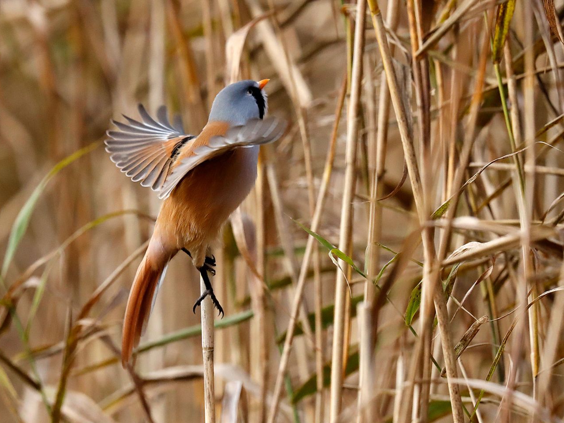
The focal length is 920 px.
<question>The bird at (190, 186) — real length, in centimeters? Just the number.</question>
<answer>15</answer>
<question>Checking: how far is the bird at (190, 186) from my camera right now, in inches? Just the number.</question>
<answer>18</answer>
